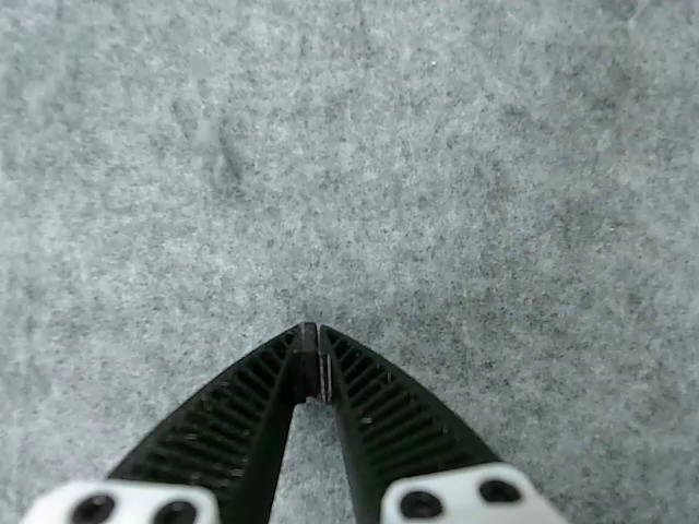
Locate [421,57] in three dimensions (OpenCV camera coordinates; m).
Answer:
(0.027, -0.062, 0.155)

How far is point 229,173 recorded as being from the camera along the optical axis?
160mm

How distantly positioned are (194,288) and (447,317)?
8.1cm

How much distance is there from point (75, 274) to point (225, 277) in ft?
0.16

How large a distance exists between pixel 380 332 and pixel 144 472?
0.09 metres

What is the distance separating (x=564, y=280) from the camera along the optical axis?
0.15m

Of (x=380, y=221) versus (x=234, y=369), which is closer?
(x=234, y=369)

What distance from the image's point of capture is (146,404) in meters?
0.16

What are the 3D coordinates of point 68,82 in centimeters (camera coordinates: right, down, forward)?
(-8.9, -5.8, 16.6)

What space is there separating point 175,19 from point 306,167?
6.6 centimetres

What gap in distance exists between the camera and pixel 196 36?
6.39 inches

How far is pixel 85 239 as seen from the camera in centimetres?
16.3

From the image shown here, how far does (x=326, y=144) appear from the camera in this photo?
158 millimetres

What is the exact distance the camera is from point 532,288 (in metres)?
0.15

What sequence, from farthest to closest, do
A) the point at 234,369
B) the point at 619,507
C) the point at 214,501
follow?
1. the point at 619,507
2. the point at 234,369
3. the point at 214,501

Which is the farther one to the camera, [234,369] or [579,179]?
[579,179]

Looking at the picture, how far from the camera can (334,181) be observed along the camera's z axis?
15.7 cm

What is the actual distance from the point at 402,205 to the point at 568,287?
0.06 m

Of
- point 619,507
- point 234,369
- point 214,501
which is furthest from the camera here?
point 619,507

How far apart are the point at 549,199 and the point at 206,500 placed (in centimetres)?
12.7

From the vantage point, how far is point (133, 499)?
0.231ft

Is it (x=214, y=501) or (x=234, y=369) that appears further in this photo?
(x=234, y=369)

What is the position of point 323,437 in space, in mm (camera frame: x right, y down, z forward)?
(-4, 57, 158)
